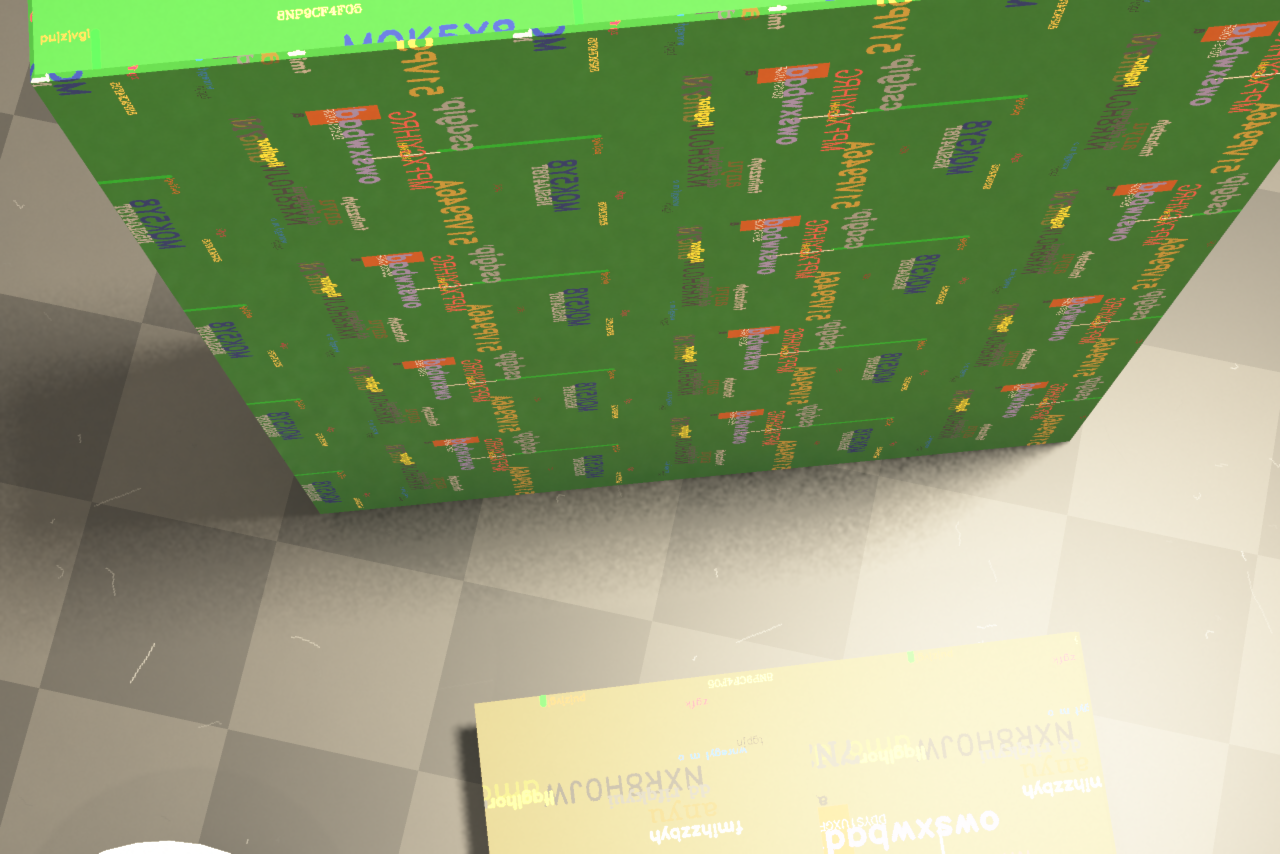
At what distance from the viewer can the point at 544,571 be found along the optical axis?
57.7 cm

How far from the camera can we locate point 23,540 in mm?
580

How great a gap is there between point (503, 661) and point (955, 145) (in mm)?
245

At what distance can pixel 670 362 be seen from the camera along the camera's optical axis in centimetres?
47.5

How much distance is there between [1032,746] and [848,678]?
0.046 m

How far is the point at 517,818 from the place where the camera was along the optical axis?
0.535 meters

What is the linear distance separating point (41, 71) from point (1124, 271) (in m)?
0.223

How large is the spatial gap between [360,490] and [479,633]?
0.158ft

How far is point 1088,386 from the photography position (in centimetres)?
53.0

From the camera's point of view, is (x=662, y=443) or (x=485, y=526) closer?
(x=662, y=443)

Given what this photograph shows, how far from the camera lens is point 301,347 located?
0.439 meters

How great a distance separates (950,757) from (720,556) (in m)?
0.080

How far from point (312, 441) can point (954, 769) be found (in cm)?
16.9

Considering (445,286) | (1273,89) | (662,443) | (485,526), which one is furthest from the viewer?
(485,526)

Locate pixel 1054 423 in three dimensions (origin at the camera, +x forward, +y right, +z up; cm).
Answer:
(56.3, 10.3, 0.1)

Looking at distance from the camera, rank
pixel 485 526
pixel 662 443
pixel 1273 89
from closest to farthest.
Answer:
pixel 1273 89, pixel 662 443, pixel 485 526

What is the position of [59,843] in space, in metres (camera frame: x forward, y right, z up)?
(0.561, -0.143, -0.103)

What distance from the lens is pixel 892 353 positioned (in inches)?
19.12

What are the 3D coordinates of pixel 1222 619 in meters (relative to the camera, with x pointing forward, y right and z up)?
(0.574, 0.147, -0.049)

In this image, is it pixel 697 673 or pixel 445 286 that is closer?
pixel 445 286

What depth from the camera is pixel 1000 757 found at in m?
0.538

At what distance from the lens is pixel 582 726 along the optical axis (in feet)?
1.773
